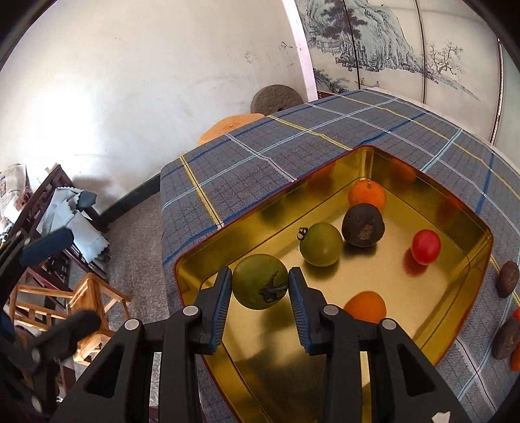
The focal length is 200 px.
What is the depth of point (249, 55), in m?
1.126
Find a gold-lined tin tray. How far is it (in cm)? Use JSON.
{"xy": [364, 163], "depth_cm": 19.8}
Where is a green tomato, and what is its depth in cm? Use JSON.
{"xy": [258, 281], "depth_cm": 11.0}
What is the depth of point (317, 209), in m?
0.207
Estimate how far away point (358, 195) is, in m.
0.173
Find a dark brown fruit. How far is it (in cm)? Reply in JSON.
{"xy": [362, 225], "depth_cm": 15.1}
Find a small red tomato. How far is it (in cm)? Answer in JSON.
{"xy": [426, 246], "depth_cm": 12.4}
